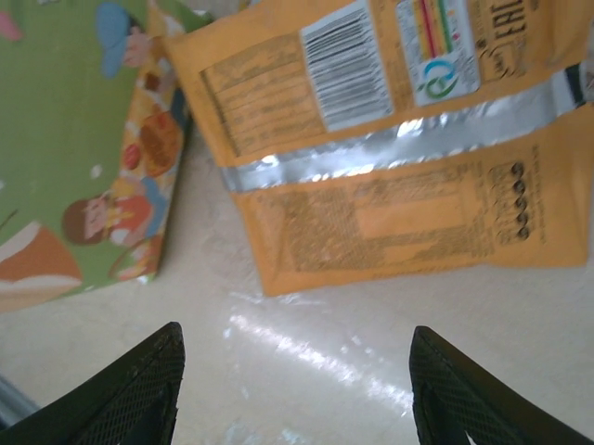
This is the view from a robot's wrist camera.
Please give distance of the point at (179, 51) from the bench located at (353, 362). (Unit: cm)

About 20.1 cm, straight-line.

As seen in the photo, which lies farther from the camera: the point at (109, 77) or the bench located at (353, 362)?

Farther: the bench located at (353, 362)

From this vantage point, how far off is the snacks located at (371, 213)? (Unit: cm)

Roughly 17.3 cm from the viewpoint.

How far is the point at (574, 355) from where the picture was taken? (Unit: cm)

About 17.5 cm from the camera.

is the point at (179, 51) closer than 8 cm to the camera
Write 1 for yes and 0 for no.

0

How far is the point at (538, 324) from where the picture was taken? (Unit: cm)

The camera is 18.1 cm from the point at (538, 324).

